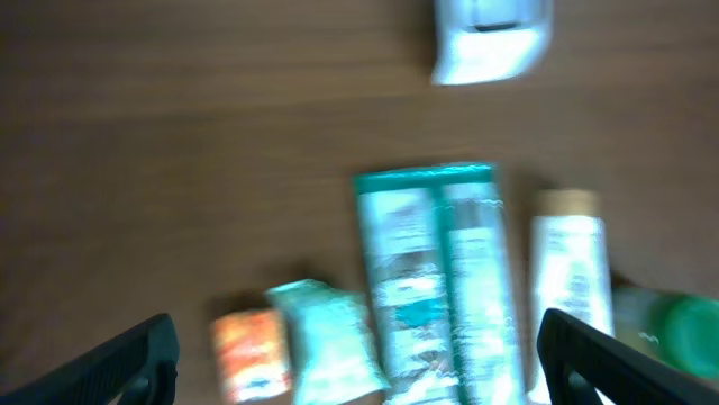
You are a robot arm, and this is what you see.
Prompt: How far does the TCP still need to travel forward to reach the level of the pale green packet at (338, 376), in centimeters? Roughly is fine. Format: JSON
Response: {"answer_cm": 15}

Prompt: Which way, and how far, should the hand shift sideways to be centered on the green round lid, in centimeters? Roughly is fine. Format: JSON Positive means right.
Response: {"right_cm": 28}

Prompt: The green round lid relative to the end effector axis, up/down, as seen from the wrist camera, in centimeters? Roughly is fine. Format: JSON Count down as positive.
Response: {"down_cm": 16}

